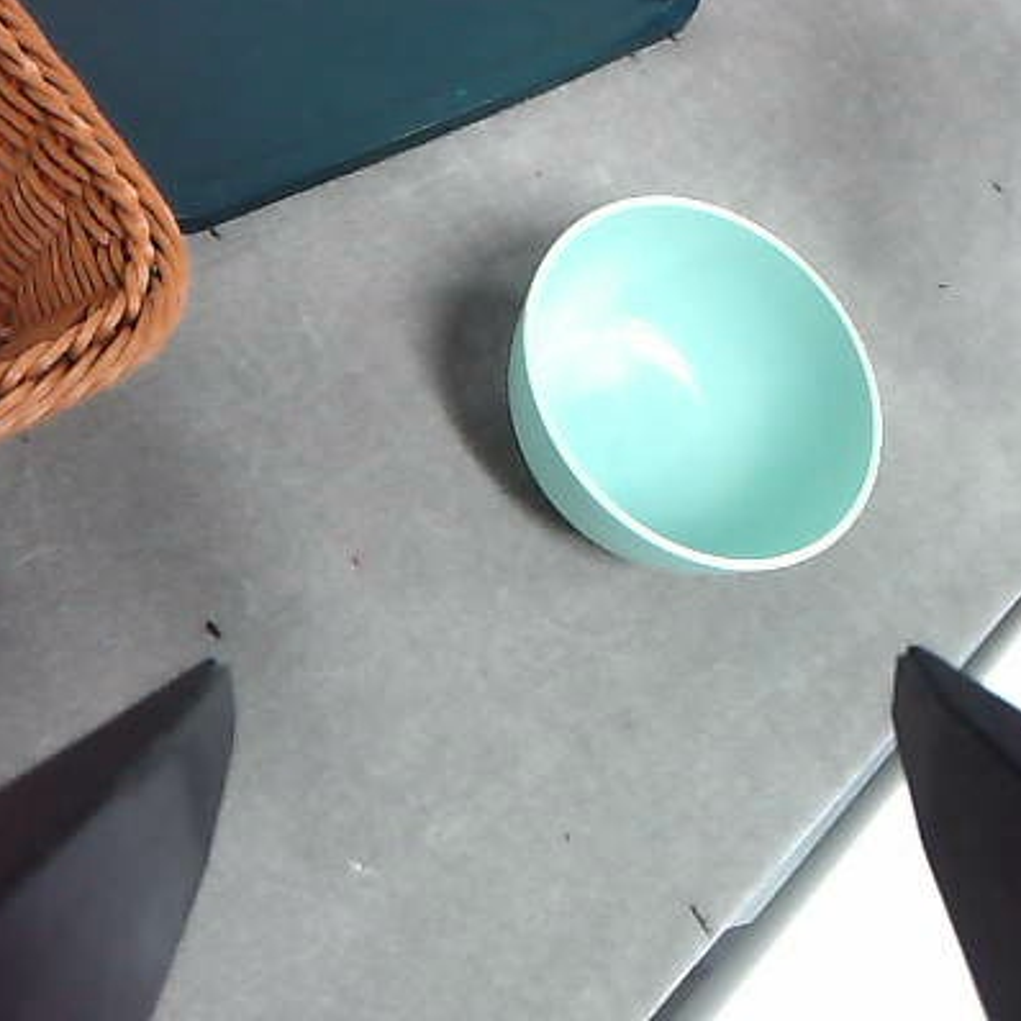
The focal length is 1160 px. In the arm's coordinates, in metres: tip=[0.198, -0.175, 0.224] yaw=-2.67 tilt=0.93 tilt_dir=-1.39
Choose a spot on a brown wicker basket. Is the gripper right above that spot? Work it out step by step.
Brown wicker basket: pixel (3, 270)
Going straight down, the gripper lands at: (277, 913)
Offset right in the image ≈ -0.093 m
Offset up in the image ≈ 0.147 m
Image right, in the arm's axes = (cos(yaw), sin(yaw)) = (cos(-2.67), sin(-2.67)) = (-0.891, -0.454)
Image up, in the arm's axes = (-sin(yaw), cos(yaw)) = (0.454, -0.891)
Move = offset right · image right + offset up · image up = -0.093 · (-0.891, -0.454) + 0.147 · (0.454, -0.891) = (0.150, -0.089) m
Target = tip + move = (0.198, -0.175) + (0.150, -0.089) = (0.348, -0.264) m
Distance to move = √(0.150² + (-0.089)²) = 0.174 m
Lined up (within 0.02 m)? 0.174 ≥ 0.02, so no
